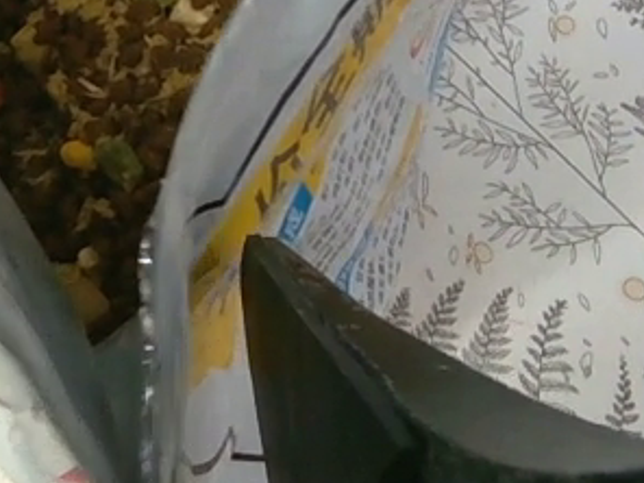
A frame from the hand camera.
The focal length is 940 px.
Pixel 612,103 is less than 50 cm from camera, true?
Yes.
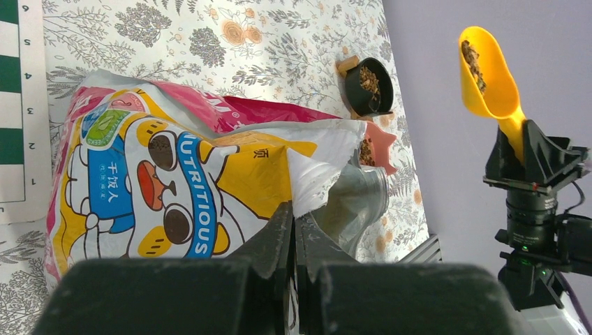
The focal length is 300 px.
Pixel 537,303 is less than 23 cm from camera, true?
No.
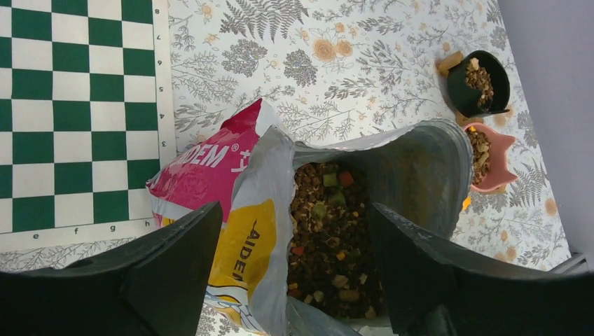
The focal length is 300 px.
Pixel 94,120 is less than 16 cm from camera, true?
No.
